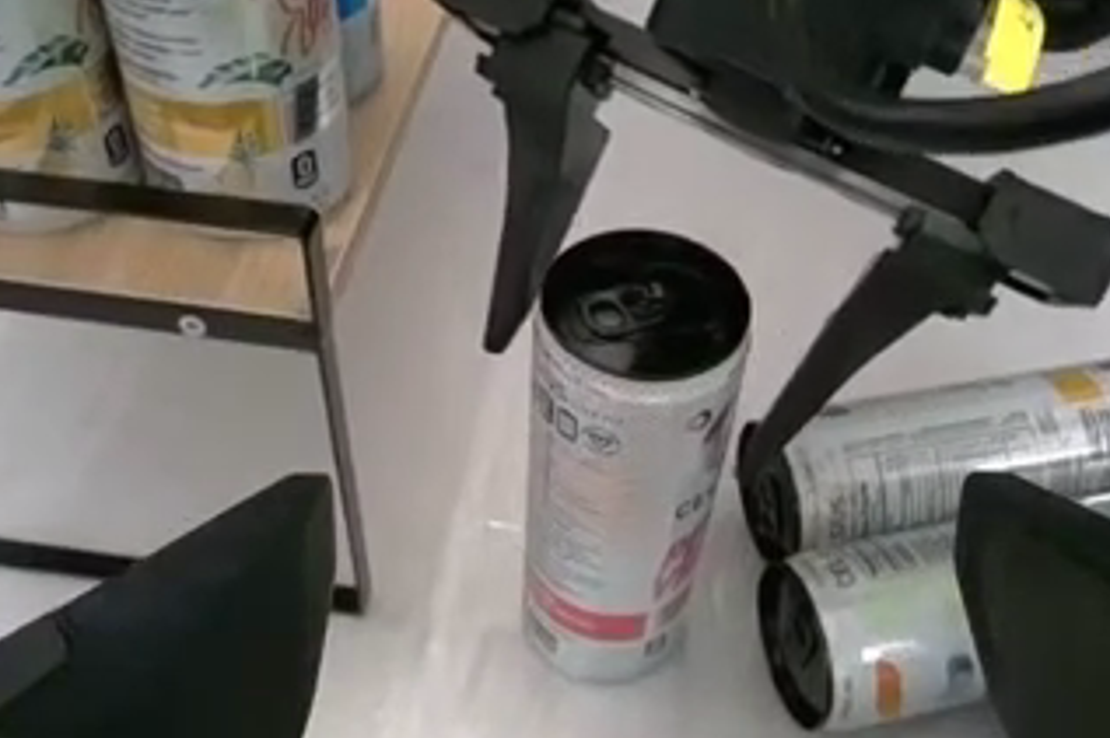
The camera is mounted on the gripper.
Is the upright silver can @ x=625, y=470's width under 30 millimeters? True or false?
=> false
